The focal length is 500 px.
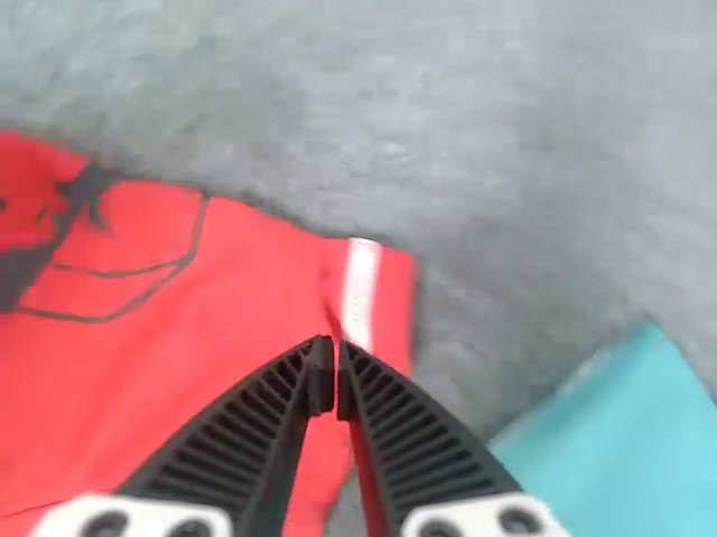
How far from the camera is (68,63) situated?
21.7 centimetres

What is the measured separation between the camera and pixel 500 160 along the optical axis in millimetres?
254

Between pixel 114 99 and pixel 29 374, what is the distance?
0.406 ft

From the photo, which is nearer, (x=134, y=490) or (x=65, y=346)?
(x=134, y=490)

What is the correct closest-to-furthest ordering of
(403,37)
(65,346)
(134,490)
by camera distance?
1. (134,490)
2. (65,346)
3. (403,37)

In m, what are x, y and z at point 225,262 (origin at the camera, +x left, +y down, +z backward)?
(0.065, -0.003, -0.230)

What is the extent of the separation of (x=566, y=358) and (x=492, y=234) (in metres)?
0.07

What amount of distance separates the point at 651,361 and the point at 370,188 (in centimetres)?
15.3

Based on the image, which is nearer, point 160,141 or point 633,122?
point 160,141

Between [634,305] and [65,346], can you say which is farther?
[634,305]

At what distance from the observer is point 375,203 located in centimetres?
24.3

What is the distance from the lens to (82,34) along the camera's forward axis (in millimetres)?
218

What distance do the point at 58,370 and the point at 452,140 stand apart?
20.7 cm

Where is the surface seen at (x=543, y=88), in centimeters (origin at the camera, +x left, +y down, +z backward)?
(-8.9, -9.2, -25.8)

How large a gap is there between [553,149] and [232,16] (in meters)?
0.17

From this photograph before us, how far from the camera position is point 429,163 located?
0.25 m

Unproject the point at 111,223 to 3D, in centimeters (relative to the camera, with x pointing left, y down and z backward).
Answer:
(11.2, -2.0, -22.1)

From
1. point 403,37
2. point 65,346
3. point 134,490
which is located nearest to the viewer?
point 134,490

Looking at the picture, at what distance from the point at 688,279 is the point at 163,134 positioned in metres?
0.28

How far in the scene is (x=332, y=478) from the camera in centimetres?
23.8

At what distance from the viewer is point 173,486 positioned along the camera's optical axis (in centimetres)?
8.1

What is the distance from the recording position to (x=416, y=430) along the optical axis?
0.327ft

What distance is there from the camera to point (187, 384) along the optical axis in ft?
0.74
